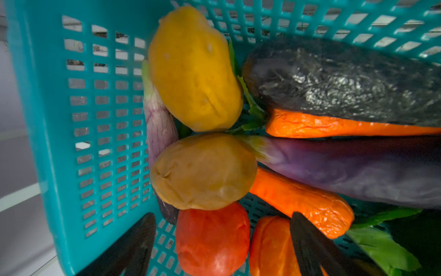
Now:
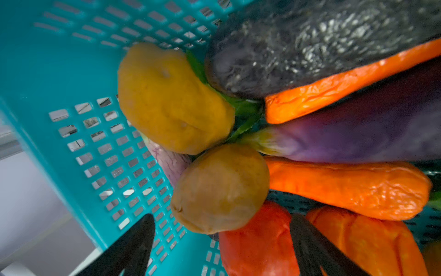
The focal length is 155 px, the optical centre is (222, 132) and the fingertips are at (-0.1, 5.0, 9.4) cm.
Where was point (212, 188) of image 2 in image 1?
[215, 165]
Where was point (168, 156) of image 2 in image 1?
[161, 122]
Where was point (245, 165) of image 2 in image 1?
[246, 156]
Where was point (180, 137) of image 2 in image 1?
[197, 110]
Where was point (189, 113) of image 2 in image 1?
[214, 92]
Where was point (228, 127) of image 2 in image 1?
[234, 121]
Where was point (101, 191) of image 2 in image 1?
[78, 127]
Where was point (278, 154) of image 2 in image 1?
[262, 161]
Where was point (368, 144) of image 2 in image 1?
[332, 175]
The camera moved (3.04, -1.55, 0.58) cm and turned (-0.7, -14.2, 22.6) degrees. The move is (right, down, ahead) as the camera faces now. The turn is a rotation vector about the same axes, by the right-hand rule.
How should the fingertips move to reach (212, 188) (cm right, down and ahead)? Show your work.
In image 1: (215, 165)
Lens distortion: small
Without the rotation = (215, 165) rotated by (0.7, 14.2, -22.6) degrees = (266, 157)
Shift in x = 266 - 212 = 54 px
Pixels from centre = 266 - 222 = 44 px
Depth = (focal length * move right - pixels from centre * move ahead) / shift = (155 * 3.04 - 44 * 0.58) / 54 = (471.2 - 25.52) / 54 = 445.68 / 54 = 8.3 cm
Right of the camera ≈ -0.5 cm
Down from the camera ≈ 2.8 cm
From the fingertips = (right, down, depth) - fingertips = (-0.5, 2.8, 8.3) - (-0.1, 5.0, 9.4) = (-0.4, -2.2, -1.1) cm
Between the fingers? no
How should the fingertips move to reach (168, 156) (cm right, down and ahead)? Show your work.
In image 1: (161, 122)
Lens distortion: small
Without the rotation = (161, 122) rotated by (0.7, 14.2, -22.6) degrees = (202, 136)
Shift in x = 202 - 168 = 34 px
Pixels from centre = 202 - 222 = -20 px
Depth = (focal length * move right - pixels from centre * move ahead) / shift = (155 * 3.04 - (-20) * 0.58) / 34 = (471.2 - (-11.6)) / 34 = 482.8 / 34 = 14.2 cm
Right of the camera ≈ -5.0 cm
Down from the camera ≈ 2.0 cm
From the fingertips = (right, down, depth) - fingertips = (-5.0, 2.0, 14.2) - (-0.1, 5.0, 9.4) = (-4.9, -3.0, 4.8) cm
Between the fingers? no
